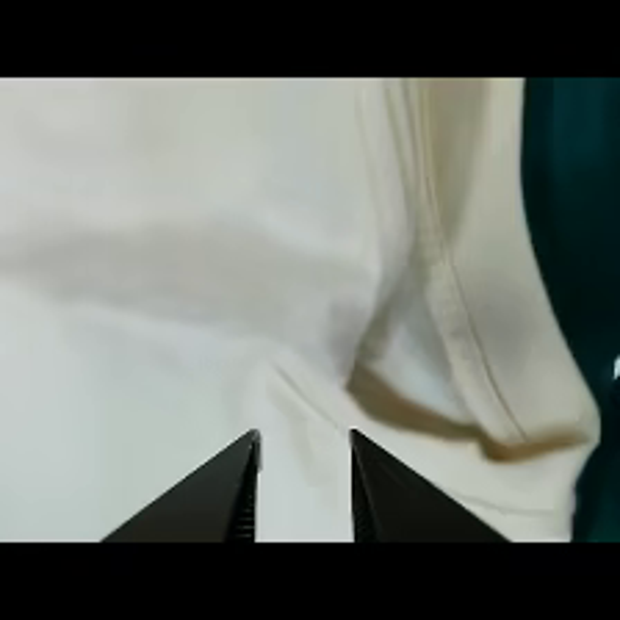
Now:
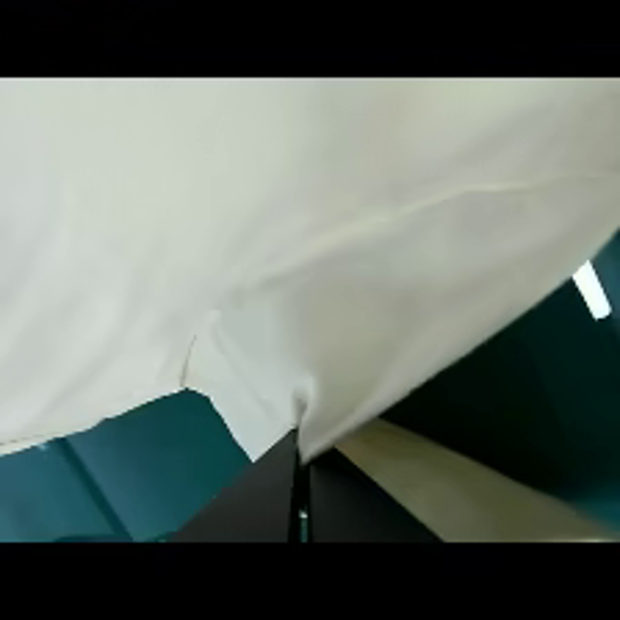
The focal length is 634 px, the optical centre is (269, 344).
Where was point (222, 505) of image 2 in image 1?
on the gripper
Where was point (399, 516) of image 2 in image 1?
on the gripper
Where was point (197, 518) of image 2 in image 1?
on the gripper
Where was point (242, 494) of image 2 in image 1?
on the gripper
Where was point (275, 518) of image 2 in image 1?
on the gripper
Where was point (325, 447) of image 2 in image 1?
on the gripper
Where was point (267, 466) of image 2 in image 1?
on the gripper
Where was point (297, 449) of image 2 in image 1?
on the gripper
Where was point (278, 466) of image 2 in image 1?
on the gripper
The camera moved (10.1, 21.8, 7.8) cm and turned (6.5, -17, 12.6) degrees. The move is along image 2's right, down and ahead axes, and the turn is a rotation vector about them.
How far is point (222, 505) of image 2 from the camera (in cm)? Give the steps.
In image 1: it moves with the camera, so can't triangulate
Depth: about 12.0 cm
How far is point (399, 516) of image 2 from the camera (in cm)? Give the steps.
In image 1: it moves with the camera, so can't triangulate
Depth: about 11.3 cm
